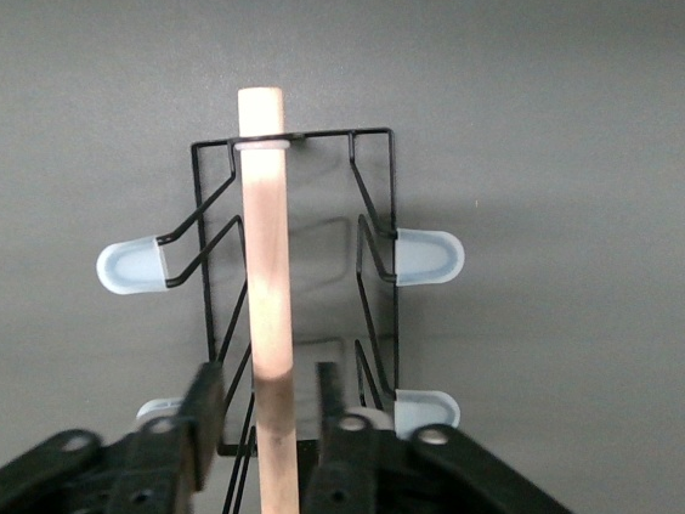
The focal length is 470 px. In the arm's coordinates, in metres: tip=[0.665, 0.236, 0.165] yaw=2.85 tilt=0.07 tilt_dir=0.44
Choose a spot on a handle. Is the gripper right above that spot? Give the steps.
Handle: pixel (269, 299)
Where the gripper would land: (270, 410)
Gap right in the picture: about 0.002 m
Gap up in the picture: about 0.042 m
Picture right, in the arm's axes = (cos(yaw), sin(yaw)) = (cos(2.85), sin(2.85)) = (-0.958, 0.287)
Picture up, in the arm's axes = (-sin(yaw), cos(yaw)) = (-0.287, -0.958)
Move = gap right * picture right + gap up * picture up = 0.002 * (-0.958, 0.287) + 0.042 * (-0.287, -0.958) = (-0.014, -0.040) m
Goal = tip + move = (0.665, 0.236) + (-0.014, -0.040) = (0.651, 0.196) m
Length of the move = sqrt((-0.014)^2 + (-0.040)^2) = 0.042 m
Lined up (within 0.02 m)? 0.042 >= 0.02, so no
